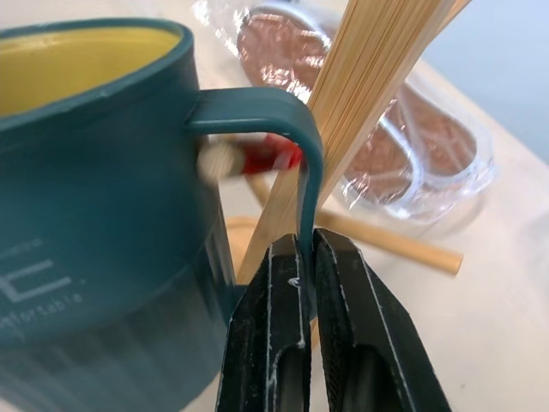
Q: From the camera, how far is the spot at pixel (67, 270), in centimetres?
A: roughly 6.6 centimetres
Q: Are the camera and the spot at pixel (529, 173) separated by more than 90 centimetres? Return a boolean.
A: false
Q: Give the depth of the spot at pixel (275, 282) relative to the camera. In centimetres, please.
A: roughly 7.0 centimetres
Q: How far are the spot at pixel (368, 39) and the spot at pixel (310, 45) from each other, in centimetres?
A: roughly 23.2 centimetres
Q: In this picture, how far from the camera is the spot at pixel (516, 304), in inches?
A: roughly 11.3 inches
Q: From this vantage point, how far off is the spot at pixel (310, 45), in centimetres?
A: roughly 29.7 centimetres
